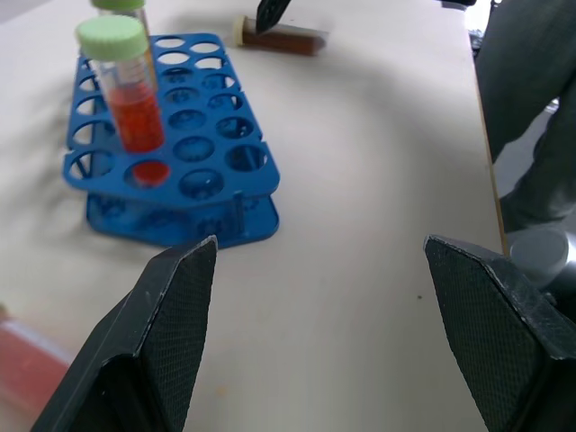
Looking at this photo, what's the depth of pixel <129, 15>? -> 23.2 centimetres
Camera distance of pixel <157, 347>? -> 6.2 centimetres
closest to cam between pixel <305, 222> and pixel <445, 16>? -> pixel <305, 222>
From the camera, how far is pixel <542, 174>? -> 77.6 centimetres
Is pixel <189, 261> or is pixel <323, 98> the farther one from the camera? -> pixel <323, 98>
What's the straight distance from pixel <445, 16> over to pixel <157, 347>? -> 68.8 centimetres
Judging from the image, how far is pixel <305, 222> from pixel <323, 98>? -> 16.8 centimetres
Please estimate how far pixel <542, 174> lies from pixel <129, 15>. -> 86.0 centimetres
